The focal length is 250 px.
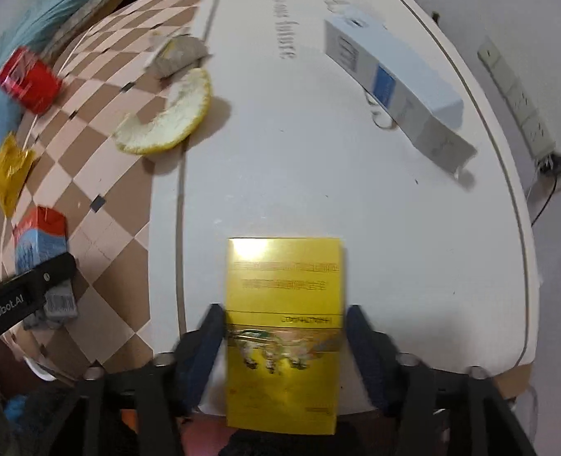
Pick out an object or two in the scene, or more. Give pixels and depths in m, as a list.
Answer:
- yellow box (283,327): 0.111 m
- white table (328,171): 0.150 m

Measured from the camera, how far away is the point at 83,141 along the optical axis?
0.589 feet

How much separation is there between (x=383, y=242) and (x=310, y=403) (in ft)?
0.309

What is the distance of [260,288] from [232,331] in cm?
2.5

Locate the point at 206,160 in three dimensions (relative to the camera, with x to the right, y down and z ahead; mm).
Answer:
(-49, -45, 158)

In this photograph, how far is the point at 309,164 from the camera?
0.497 ft

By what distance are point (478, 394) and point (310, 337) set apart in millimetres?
77

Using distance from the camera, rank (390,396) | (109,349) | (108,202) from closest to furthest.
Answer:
1. (390,396)
2. (109,349)
3. (108,202)

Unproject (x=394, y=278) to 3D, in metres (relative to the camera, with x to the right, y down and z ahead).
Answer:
(0.064, 0.028, 0.131)

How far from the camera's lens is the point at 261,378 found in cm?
10.5

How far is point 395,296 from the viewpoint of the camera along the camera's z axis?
12.9cm

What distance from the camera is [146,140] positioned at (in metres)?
0.156

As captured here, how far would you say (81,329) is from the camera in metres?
0.138

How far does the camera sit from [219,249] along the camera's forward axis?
143mm

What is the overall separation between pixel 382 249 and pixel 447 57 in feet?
0.730

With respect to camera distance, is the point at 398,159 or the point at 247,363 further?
the point at 398,159

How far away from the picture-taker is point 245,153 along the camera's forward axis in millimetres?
157
